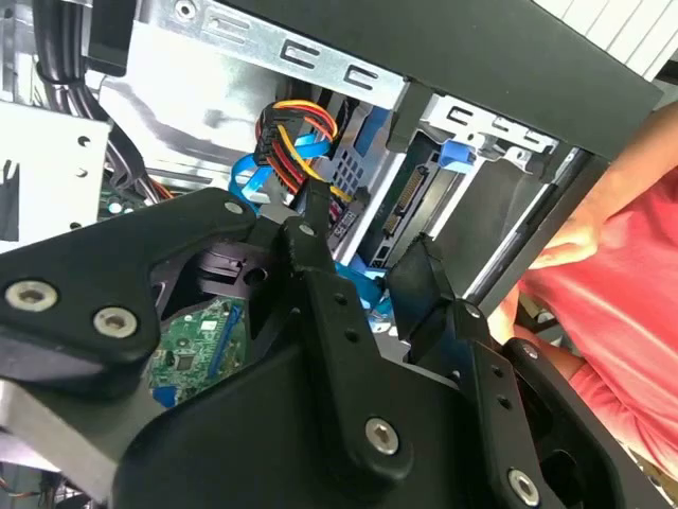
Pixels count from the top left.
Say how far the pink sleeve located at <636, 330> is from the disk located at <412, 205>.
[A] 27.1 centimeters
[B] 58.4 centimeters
B
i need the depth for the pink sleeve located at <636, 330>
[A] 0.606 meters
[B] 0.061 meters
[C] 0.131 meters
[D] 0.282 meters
A
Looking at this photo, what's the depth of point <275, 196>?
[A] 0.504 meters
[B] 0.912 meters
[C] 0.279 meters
C
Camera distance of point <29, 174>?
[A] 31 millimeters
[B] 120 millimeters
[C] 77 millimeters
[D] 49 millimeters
B
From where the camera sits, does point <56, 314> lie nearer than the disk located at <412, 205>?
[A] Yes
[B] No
A
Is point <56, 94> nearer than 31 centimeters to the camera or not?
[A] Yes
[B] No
A
